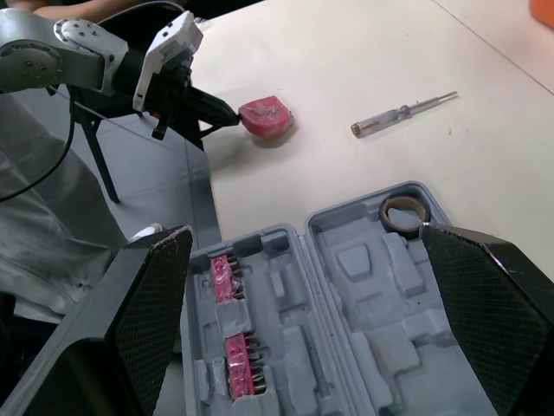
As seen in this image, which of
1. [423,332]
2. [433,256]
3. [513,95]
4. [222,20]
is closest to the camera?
[433,256]

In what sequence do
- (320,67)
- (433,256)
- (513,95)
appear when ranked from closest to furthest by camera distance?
(433,256), (513,95), (320,67)

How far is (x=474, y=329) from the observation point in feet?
0.249

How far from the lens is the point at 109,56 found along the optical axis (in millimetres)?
355

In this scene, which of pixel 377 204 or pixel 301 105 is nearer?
pixel 377 204

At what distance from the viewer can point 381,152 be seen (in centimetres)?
37.7

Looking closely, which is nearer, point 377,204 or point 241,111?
point 377,204

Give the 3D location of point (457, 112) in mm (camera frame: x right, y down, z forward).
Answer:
(206, -107, 388)

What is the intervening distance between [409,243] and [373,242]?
0.103 ft

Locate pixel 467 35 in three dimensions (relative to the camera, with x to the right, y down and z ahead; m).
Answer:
(0.259, -0.232, 0.463)

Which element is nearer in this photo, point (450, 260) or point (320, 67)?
point (450, 260)

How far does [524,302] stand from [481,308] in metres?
0.013

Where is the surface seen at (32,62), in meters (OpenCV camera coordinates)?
(-0.233, -0.135, 0.321)

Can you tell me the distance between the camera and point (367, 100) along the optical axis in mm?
427

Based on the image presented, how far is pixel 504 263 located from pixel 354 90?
41.2cm

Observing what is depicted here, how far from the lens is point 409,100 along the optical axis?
16.30 inches

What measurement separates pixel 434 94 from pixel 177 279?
1.371 ft

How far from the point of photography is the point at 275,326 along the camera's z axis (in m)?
0.289

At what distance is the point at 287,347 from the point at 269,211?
0.471 feet

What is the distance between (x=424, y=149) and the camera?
0.367 m

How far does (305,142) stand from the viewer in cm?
41.0

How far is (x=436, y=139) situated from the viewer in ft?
1.217

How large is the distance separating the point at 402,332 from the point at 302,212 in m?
0.147
